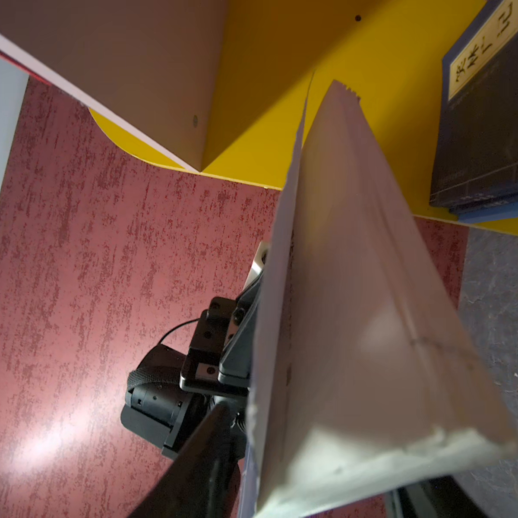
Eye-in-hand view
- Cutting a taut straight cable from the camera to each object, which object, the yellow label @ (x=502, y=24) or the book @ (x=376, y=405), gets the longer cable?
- The yellow label.
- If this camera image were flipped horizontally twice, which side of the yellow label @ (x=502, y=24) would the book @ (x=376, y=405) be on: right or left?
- Left.
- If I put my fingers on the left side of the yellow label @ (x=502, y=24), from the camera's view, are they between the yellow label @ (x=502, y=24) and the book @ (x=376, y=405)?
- Yes.
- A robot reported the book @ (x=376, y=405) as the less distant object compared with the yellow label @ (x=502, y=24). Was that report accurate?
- Yes.
